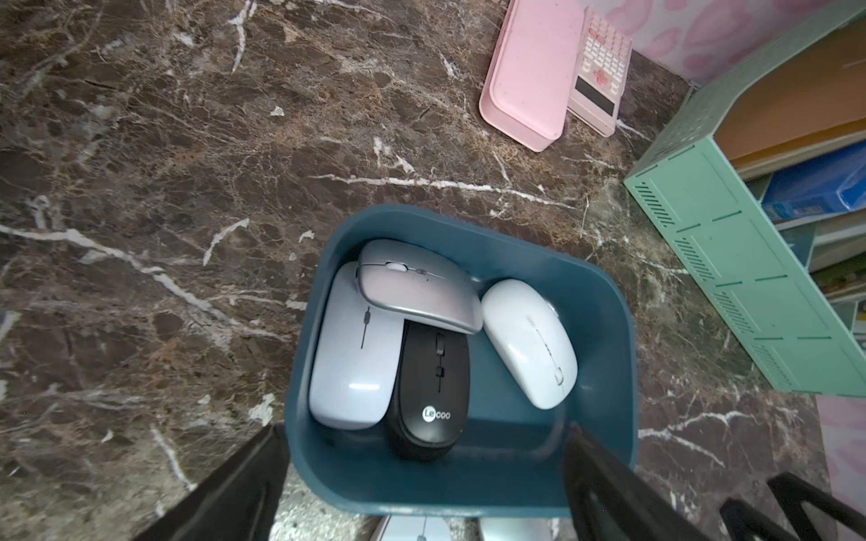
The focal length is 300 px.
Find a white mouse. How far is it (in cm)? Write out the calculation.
Location: (529, 341)
Edge pixels: (502, 359), (561, 323)
Apparent size = sqrt((561 - 502)**2 + (359 - 323)**2) = 69 px
Physical size ~ 6.0 cm
Depth = focal length * physical size / apparent size = 300 * 6.0 / 69 = 26.1 cm
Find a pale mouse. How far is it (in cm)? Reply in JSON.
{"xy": [351, 355], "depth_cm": 20.3}
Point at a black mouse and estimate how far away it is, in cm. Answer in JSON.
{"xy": [430, 389], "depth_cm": 21.3}
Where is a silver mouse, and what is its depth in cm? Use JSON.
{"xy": [416, 290], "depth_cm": 21.1}
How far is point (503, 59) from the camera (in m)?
0.31
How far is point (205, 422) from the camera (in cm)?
19.3
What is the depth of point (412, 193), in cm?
27.5
